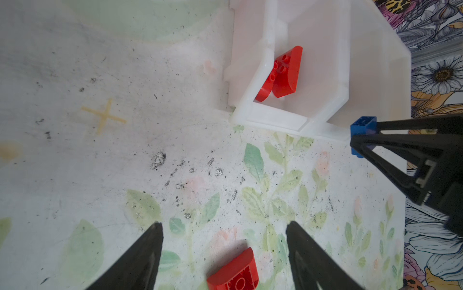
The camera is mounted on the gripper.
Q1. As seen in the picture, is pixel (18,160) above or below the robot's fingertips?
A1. Above.

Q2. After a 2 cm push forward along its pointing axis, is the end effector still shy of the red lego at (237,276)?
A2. Yes.

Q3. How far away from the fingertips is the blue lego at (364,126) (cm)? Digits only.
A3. 20

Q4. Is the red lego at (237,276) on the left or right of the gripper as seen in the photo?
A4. right

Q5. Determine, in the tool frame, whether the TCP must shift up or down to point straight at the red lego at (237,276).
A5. down

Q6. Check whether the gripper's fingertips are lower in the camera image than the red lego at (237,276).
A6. No.

